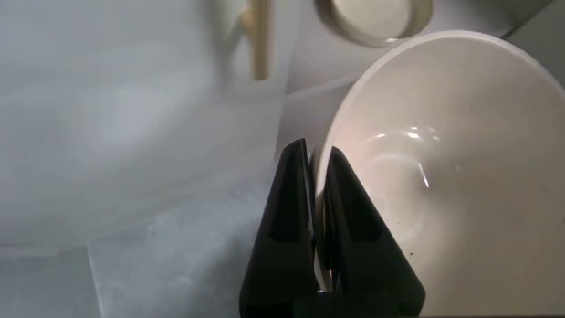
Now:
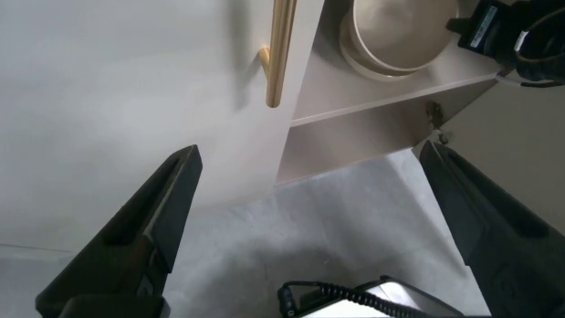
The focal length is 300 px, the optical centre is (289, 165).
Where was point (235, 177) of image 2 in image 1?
[229, 159]
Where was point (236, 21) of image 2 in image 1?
out of view
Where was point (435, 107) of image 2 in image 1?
hidden
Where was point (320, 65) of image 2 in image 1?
[312, 32]
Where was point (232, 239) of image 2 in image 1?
[234, 222]
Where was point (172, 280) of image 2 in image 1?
[175, 266]
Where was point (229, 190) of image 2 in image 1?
[225, 173]
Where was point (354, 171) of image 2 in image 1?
hidden
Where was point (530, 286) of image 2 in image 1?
on the gripper
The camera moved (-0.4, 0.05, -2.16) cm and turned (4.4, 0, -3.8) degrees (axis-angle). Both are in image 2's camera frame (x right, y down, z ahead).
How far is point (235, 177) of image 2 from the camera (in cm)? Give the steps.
Same point in image 1: (229, 159)
Lens distortion: small
With the camera's turn undone = (229, 159) rotated by (-4.4, 0, 3.8) degrees = (229, 178)
Shift in x = 229 - 235 = -6 px, too small to triangulate
Estimated depth: about 45.2 cm
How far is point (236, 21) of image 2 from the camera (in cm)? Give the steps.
Same point in image 1: out of view, so can't triangulate
Estimated depth: about 18.9 cm
